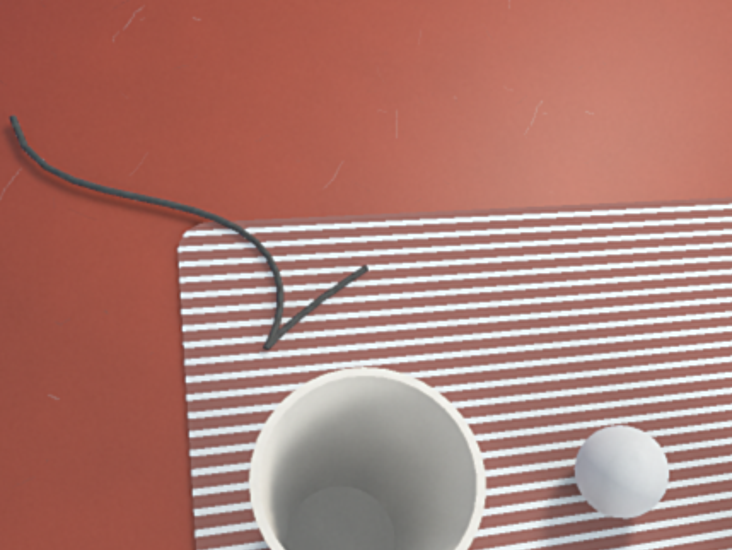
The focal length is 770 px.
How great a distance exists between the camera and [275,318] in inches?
15.33

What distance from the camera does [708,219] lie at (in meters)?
0.463

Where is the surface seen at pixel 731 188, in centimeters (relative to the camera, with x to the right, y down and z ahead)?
(23.2, -5.5, 48.2)

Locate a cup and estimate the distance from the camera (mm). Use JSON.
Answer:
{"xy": [367, 482], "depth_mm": 341}

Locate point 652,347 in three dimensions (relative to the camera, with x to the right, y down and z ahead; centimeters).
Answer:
(15.7, 4.0, 41.2)

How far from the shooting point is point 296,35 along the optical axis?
497 millimetres

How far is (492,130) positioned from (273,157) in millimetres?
135

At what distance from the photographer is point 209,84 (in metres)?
0.467

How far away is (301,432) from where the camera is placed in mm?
284

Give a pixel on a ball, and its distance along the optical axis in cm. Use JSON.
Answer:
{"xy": [621, 472], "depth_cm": 33.1}

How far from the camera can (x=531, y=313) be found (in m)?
0.414

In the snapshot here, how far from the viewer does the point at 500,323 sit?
0.408 m

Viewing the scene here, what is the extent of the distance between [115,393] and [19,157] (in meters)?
0.146

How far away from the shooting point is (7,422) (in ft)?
1.159
